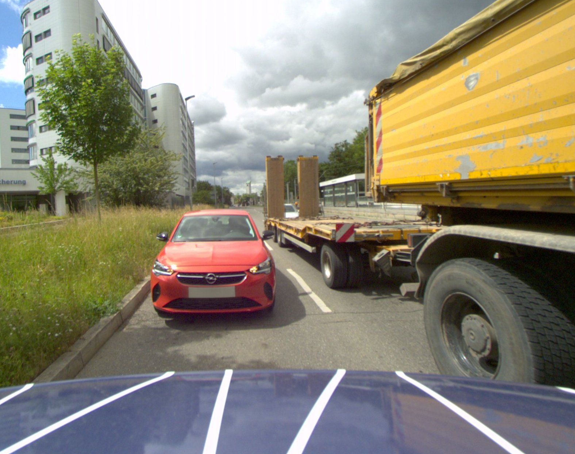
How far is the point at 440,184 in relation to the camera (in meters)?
2.63

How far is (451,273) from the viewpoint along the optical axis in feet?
10.3

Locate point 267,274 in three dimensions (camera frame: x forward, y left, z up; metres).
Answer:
(4.48, 0.31, -0.63)

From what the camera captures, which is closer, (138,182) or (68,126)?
(68,126)

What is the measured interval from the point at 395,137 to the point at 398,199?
571mm

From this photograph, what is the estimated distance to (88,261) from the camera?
19.6 feet

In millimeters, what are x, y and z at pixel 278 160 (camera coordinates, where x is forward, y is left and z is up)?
(14290, 493, 2838)

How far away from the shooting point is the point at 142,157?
18539 millimetres

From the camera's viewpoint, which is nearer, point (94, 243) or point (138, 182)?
point (94, 243)

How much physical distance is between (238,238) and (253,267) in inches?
73.6

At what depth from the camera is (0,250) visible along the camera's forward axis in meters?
5.43

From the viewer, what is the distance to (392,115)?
3.25 metres

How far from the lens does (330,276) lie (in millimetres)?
6251

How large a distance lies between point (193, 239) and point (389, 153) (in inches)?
186

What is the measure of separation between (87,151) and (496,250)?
11911 millimetres

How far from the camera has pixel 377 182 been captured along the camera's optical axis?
3.62 m

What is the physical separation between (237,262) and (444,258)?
255 centimetres

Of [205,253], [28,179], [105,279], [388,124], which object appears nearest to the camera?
[388,124]

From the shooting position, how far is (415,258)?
328 centimetres

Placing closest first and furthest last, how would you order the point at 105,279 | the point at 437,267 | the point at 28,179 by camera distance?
the point at 437,267 < the point at 105,279 < the point at 28,179

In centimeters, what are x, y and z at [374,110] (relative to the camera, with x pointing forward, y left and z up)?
(356, -86, 120)

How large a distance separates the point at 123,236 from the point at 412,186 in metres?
6.70

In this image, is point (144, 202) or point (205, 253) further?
point (144, 202)
